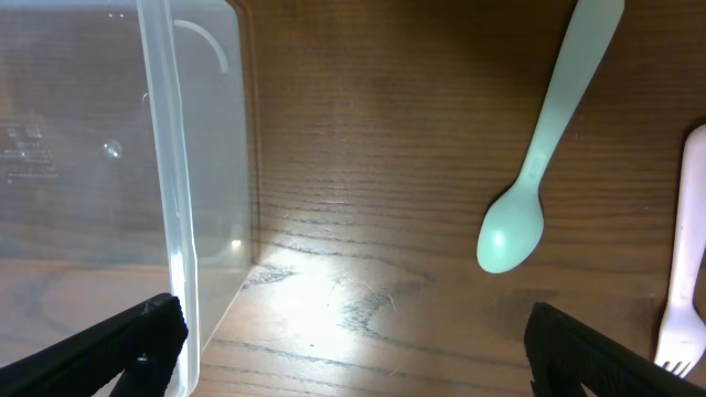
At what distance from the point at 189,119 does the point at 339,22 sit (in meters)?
0.103

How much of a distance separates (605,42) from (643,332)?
0.570 feet

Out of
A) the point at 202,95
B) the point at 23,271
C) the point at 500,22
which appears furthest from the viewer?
the point at 23,271

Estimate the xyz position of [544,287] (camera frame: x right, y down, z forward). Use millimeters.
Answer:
(119, 55, 217)

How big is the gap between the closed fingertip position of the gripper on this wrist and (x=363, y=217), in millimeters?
125

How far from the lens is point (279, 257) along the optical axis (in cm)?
22.9

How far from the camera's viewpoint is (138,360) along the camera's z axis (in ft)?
0.264

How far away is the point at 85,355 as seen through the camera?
0.219ft

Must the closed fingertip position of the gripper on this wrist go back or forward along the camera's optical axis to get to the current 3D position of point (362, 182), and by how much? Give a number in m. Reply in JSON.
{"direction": "forward", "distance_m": 0.117}

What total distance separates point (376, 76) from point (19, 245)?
0.265 metres

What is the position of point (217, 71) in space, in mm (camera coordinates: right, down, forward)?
(-75, -71, 202)

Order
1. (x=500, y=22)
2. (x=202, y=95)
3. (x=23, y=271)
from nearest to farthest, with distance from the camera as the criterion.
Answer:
1. (x=500, y=22)
2. (x=202, y=95)
3. (x=23, y=271)

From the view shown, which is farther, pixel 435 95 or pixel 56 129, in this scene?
pixel 56 129

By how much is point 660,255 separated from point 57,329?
0.400 metres

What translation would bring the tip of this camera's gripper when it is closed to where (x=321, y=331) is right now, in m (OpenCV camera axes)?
(-0.019, 0.055, 0.144)

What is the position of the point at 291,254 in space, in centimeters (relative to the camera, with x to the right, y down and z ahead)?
(-3.7, 3.6, 22.7)

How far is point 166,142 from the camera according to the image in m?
0.214

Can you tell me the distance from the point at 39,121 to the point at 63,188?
0.139 feet

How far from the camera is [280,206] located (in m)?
0.220

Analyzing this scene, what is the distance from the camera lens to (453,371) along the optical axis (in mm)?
237

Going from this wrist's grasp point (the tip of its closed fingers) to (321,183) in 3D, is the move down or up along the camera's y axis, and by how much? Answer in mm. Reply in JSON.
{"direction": "up", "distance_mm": 43}

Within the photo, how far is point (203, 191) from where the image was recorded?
22.0cm

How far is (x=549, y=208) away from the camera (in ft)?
0.673

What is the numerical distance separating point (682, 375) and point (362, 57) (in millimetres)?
274

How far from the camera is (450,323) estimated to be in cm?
22.9

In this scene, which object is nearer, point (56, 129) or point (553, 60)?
point (553, 60)
